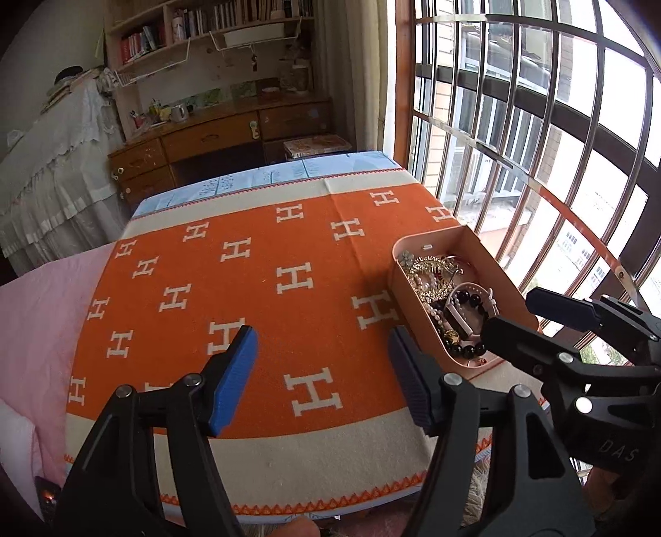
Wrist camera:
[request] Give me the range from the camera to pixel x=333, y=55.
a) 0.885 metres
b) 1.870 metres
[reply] a
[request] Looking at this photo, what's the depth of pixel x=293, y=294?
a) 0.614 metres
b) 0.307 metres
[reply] b
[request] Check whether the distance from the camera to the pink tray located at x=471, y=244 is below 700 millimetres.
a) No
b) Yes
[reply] b
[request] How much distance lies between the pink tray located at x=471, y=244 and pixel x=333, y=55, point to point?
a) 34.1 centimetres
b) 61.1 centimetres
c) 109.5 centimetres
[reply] c
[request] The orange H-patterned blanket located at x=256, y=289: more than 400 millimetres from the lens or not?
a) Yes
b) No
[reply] b
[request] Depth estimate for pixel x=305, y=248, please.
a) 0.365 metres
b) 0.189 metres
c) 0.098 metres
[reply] a
